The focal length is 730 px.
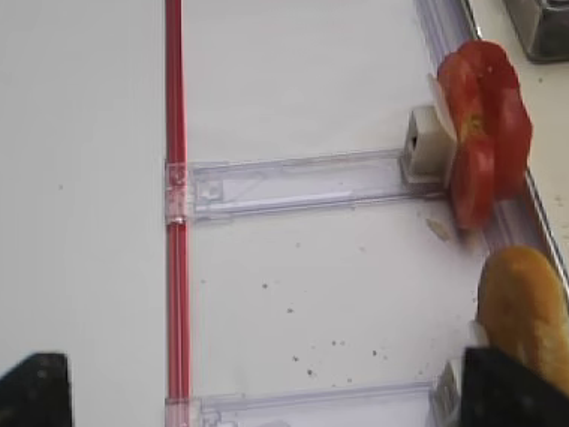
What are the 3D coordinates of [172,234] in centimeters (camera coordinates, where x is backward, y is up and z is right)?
(-39.4, -1.1, -6.0)

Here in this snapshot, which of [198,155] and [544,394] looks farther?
[198,155]

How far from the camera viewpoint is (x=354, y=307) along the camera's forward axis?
14.44 inches

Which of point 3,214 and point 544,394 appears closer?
point 544,394

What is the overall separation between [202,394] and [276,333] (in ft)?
0.153

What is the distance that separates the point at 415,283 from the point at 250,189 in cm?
10.5

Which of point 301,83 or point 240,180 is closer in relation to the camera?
point 240,180

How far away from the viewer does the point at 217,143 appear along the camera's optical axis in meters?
0.429

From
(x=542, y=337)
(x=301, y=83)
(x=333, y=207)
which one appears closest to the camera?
(x=542, y=337)

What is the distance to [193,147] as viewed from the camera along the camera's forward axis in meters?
0.428

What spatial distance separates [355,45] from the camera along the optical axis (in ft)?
1.545

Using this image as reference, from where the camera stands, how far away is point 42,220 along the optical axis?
40.2cm

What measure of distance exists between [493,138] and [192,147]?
171mm

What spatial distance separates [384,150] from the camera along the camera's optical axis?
0.422 m

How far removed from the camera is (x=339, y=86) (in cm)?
45.1

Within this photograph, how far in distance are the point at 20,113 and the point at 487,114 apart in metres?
0.275

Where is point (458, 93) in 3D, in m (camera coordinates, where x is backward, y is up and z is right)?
(-0.369, 0.059, 0.086)

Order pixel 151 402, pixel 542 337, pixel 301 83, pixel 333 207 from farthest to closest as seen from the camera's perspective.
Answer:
pixel 301 83, pixel 333 207, pixel 151 402, pixel 542 337

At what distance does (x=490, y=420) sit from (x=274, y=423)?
0.241 metres

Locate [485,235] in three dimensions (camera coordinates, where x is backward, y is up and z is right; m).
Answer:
(-0.387, -0.012, 0.105)

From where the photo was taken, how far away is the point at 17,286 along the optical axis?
37.8 cm

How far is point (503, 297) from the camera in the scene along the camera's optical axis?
284mm

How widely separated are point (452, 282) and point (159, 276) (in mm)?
150
